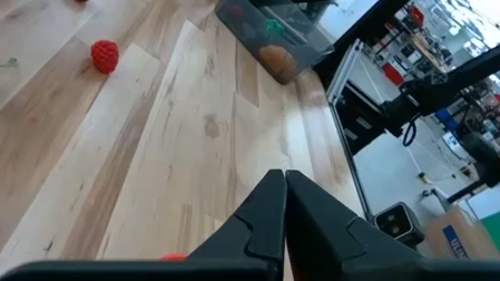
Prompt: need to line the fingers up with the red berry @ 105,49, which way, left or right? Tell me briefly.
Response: Left!

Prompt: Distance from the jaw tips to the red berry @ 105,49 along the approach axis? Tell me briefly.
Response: Around 21.5 cm forward.

